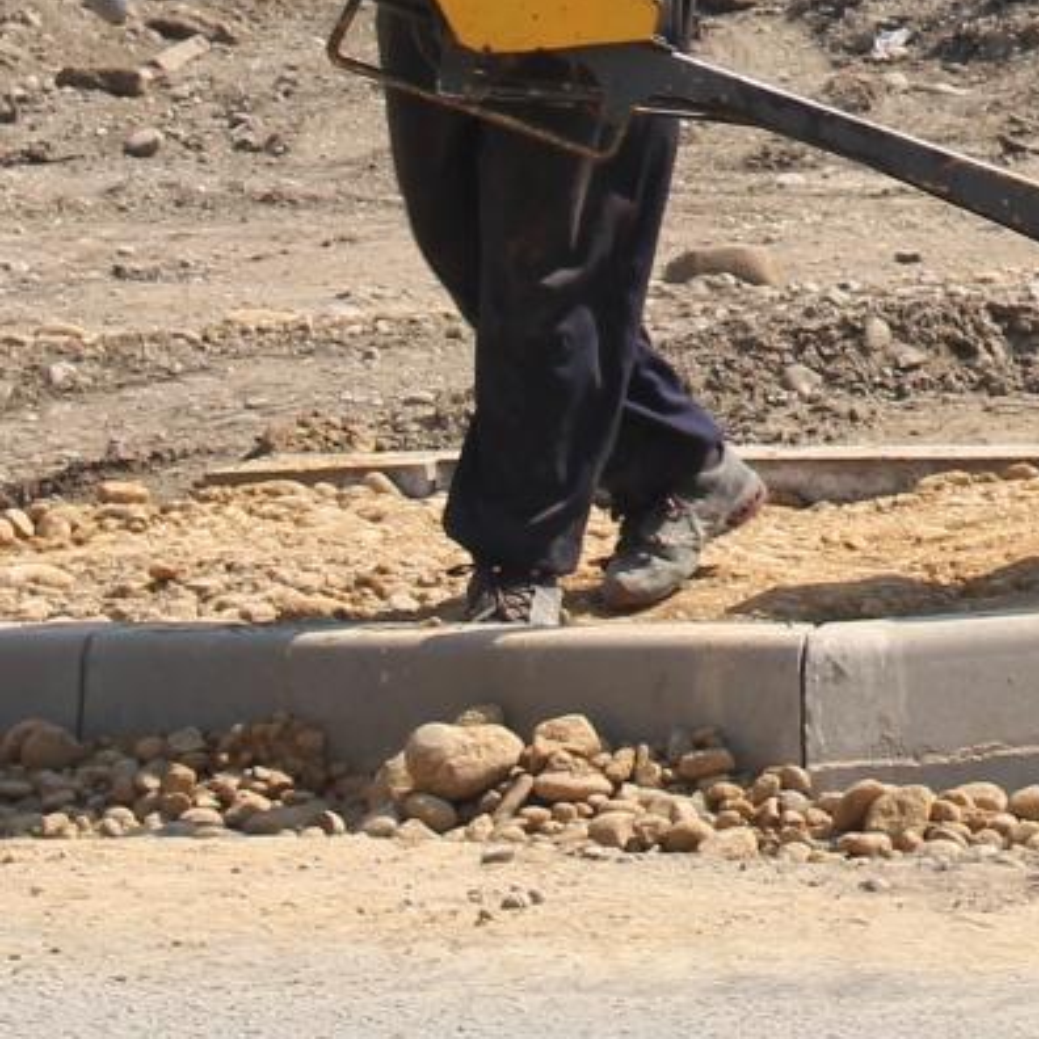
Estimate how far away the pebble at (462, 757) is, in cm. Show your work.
Endpoints: (400, 760), (521, 760)
Physical span ≈ 16.1 cm
Span in the image = 521 − 400 = 121 px
Focal length ≈ 7830 px
Distance from the camera = focal length × physical span / span in the image = 7830 × 16.1 / 121 = 1041.8 cm
